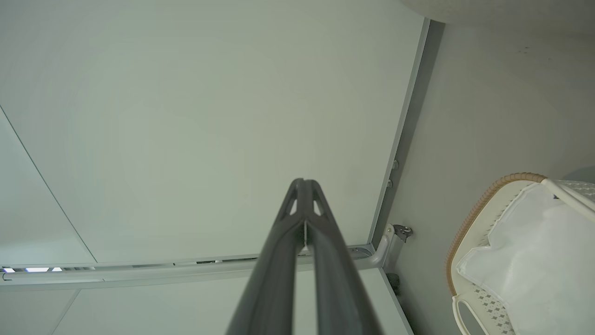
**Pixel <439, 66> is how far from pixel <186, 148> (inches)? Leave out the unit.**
33.3

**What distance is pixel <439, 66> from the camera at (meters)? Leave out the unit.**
0.688

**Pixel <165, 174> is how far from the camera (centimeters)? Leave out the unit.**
77.6

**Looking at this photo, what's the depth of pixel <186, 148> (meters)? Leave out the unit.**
0.738

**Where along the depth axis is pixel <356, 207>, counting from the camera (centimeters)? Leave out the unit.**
94.2

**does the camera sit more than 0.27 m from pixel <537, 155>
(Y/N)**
Y

